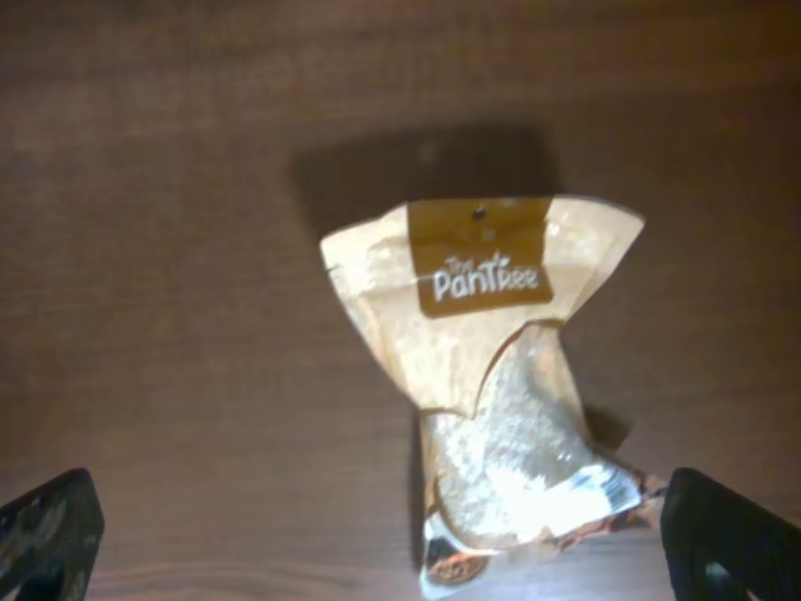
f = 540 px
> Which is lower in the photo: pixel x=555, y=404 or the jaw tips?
The jaw tips are lower in the photo.
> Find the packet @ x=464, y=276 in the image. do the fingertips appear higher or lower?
The fingertips are lower in the image.
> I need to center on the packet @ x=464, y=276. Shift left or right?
Right, judging by the image.
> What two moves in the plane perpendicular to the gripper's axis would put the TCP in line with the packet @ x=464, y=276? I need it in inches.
You'd move 1.4 in right and 1.1 in down.
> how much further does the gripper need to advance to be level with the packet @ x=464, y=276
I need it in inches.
Around 6.7 in forward.
